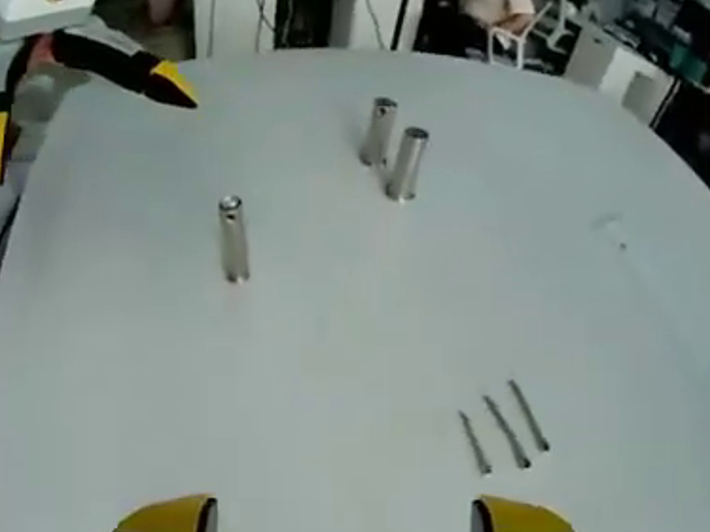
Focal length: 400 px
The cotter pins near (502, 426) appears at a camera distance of 21.8 cm.
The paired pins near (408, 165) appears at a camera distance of 31.2 cm.
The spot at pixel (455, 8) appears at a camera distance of 191.3 cm.
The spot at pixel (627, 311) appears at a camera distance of 30.6 cm.
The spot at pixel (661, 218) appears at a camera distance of 44.7 cm.
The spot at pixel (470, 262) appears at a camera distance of 30.4 cm.
